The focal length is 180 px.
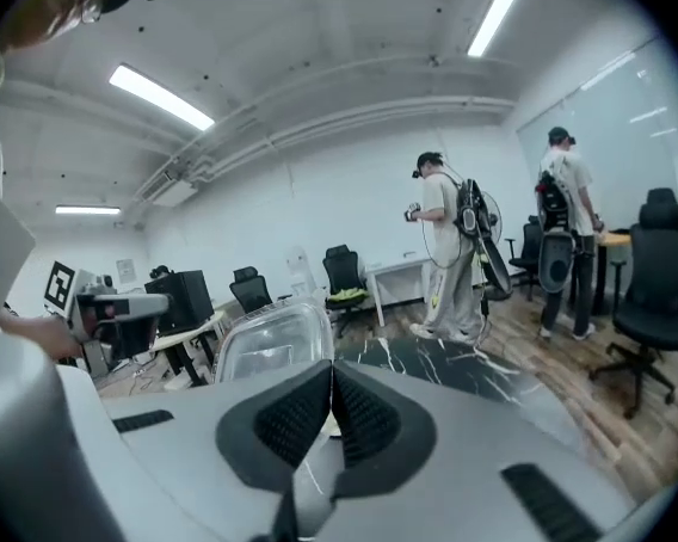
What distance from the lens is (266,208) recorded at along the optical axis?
8.741 ft

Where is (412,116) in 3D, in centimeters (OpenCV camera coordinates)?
(116.9, -241.2, 221.5)

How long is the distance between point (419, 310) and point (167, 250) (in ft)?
16.438

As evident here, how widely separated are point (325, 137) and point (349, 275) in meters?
2.159

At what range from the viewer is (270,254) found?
2738mm

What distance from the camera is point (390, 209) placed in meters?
2.471

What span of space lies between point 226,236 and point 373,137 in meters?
2.898

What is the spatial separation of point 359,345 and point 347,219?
7.201 feet

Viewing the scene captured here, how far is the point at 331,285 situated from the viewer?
2.524 m

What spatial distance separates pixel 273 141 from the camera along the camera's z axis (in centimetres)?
207.3

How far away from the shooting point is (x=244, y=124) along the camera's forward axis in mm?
2003

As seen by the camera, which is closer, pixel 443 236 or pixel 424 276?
pixel 443 236

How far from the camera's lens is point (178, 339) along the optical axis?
100.8 cm

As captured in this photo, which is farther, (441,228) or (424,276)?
(424,276)

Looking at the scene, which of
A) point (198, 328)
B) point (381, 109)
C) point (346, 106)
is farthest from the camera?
point (346, 106)

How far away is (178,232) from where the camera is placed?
2913 millimetres

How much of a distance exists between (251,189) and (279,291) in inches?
69.86

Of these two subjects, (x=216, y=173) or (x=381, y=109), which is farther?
(x=216, y=173)

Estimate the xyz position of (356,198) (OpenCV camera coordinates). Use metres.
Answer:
(0.255, -1.045, 2.507)

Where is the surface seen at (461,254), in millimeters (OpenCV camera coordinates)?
(891, -118, 1180)

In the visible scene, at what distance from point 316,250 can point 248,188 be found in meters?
1.586

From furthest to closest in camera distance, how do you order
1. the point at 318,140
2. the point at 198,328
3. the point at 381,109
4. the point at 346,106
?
the point at 318,140 → the point at 346,106 → the point at 381,109 → the point at 198,328

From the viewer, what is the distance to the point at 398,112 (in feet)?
6.133
